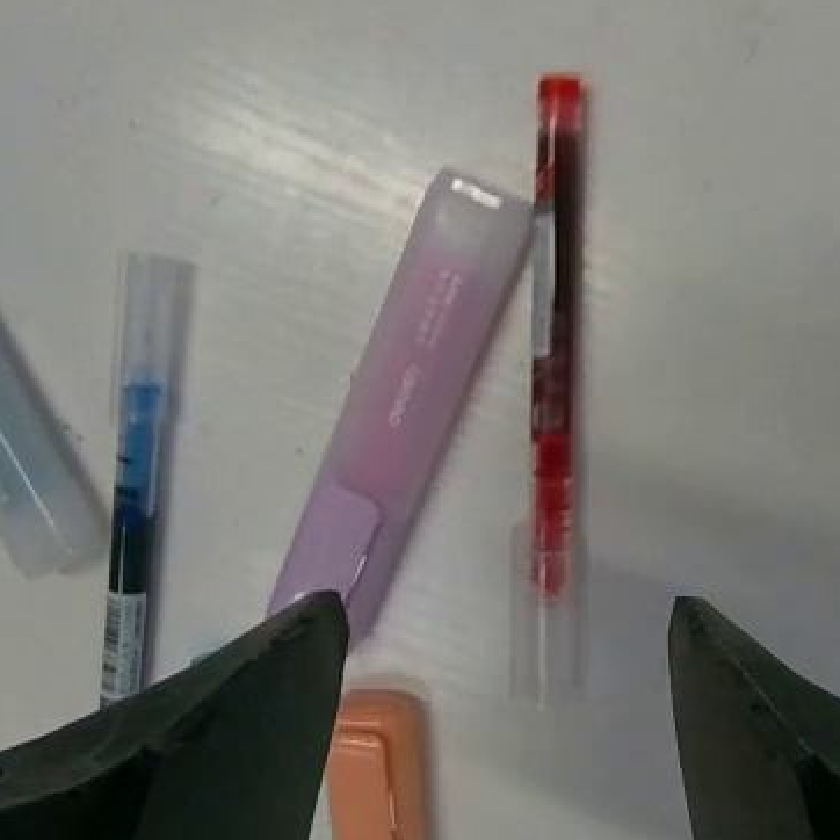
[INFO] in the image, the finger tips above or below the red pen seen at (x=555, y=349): below
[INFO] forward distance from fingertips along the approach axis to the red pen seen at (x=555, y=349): 7.4cm
